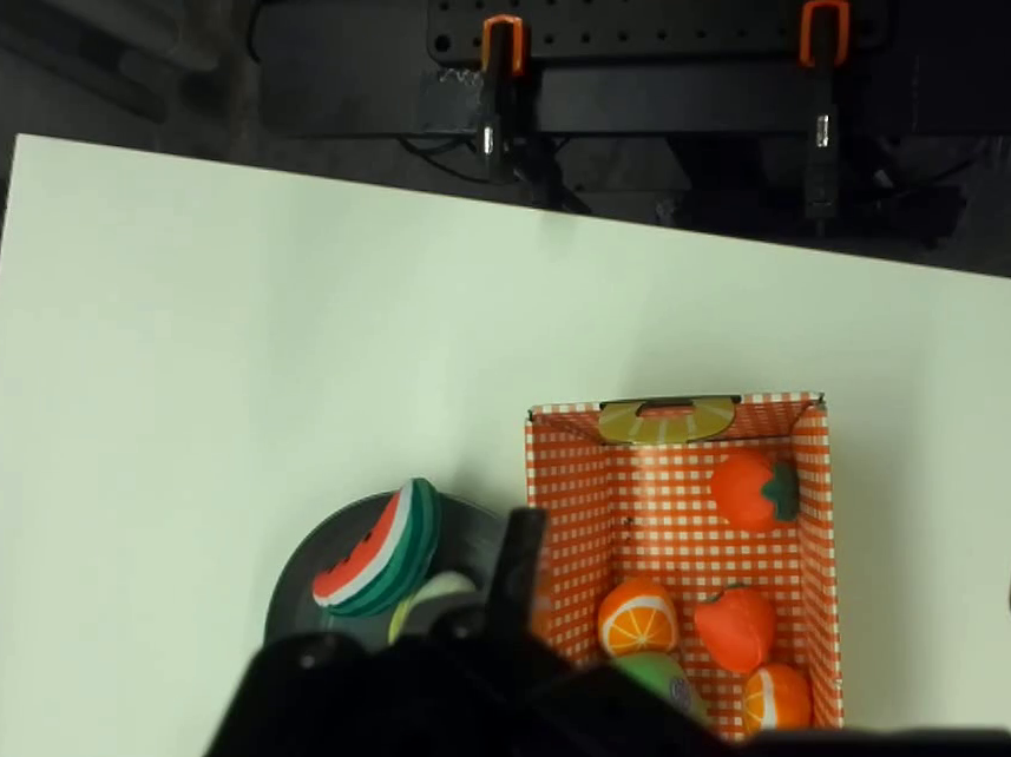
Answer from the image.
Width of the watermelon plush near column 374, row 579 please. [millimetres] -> 50
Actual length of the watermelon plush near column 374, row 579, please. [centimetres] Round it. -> 11
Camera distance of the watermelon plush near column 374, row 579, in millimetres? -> 587
